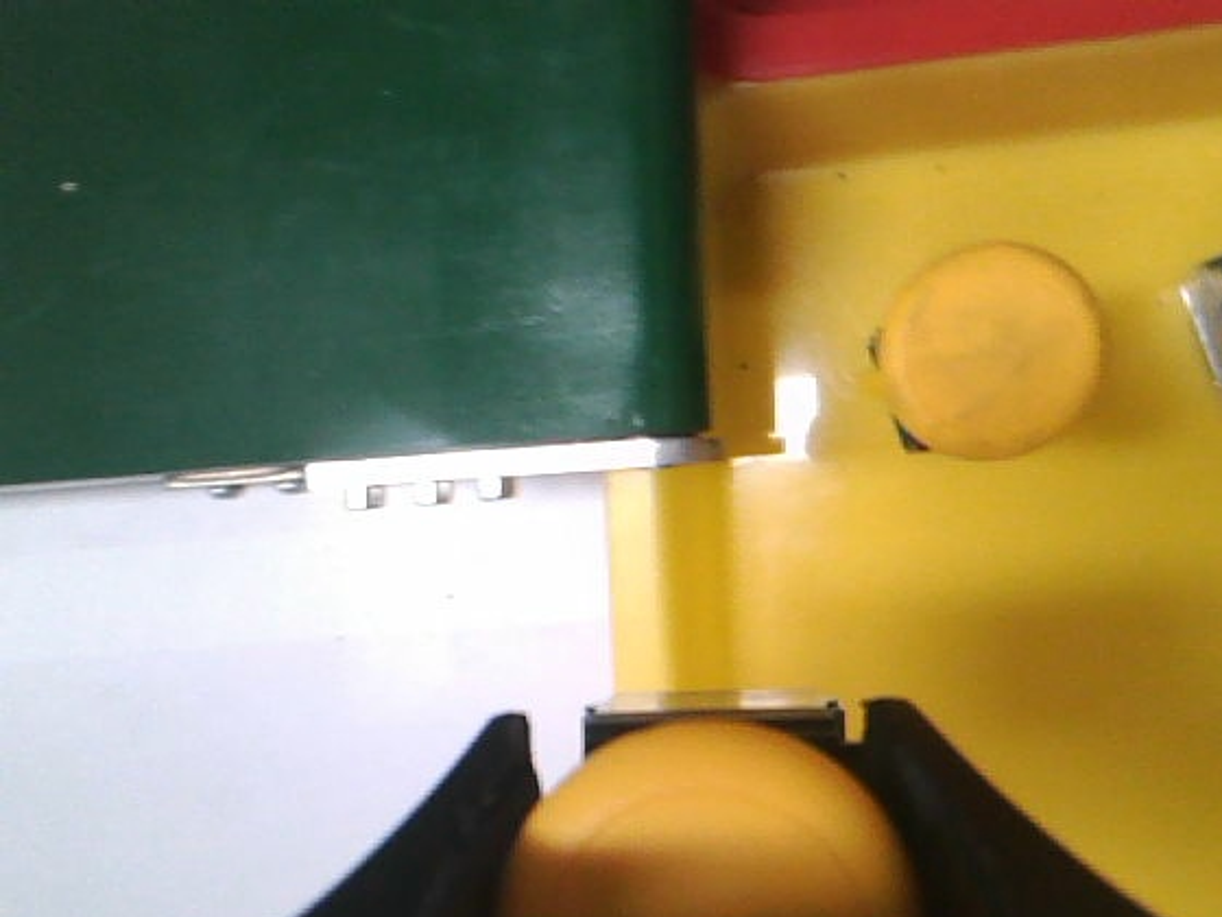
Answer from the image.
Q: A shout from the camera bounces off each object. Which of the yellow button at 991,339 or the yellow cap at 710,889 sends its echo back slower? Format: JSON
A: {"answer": "the yellow button"}
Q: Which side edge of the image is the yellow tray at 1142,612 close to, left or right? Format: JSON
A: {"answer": "right"}
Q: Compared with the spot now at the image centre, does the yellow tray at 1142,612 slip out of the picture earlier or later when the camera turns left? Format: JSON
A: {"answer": "earlier"}
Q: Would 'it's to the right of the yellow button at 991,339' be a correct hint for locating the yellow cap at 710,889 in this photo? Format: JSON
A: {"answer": "no"}
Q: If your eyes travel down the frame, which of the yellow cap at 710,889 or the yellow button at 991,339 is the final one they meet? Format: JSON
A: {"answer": "the yellow cap"}
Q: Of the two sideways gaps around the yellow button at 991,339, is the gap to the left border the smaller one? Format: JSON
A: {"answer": "no"}
